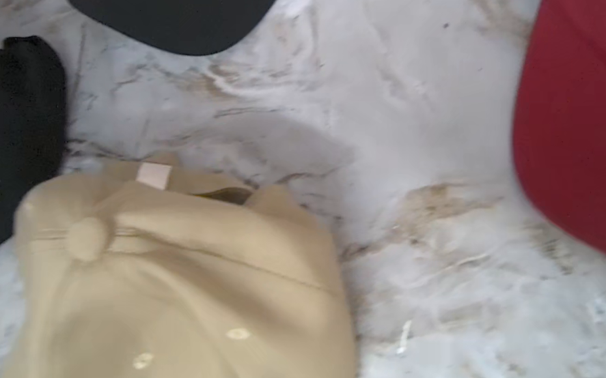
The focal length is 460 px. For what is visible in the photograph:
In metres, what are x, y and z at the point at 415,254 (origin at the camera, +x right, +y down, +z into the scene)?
(0.066, 0.036, 0.267)

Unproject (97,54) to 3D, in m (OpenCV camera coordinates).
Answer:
(-0.147, -0.090, 0.334)

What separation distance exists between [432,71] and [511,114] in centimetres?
5.4

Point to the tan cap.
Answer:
(172, 313)

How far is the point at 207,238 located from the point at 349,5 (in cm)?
18.7

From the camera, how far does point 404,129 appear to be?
11.08 inches

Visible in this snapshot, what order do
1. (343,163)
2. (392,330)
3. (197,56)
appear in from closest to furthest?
(392,330), (343,163), (197,56)

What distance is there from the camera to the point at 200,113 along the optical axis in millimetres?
309

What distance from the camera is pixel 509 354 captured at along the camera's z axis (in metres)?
0.248

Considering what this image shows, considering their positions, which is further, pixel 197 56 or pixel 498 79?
pixel 197 56

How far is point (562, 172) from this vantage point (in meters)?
0.245

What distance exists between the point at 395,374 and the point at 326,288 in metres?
0.082

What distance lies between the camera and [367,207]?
27.7 cm

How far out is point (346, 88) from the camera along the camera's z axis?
0.293 metres

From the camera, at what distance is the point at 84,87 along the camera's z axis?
0.330 m

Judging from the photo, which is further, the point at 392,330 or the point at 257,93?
the point at 257,93

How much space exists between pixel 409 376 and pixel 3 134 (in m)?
0.271

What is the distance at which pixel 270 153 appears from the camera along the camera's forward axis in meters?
0.295
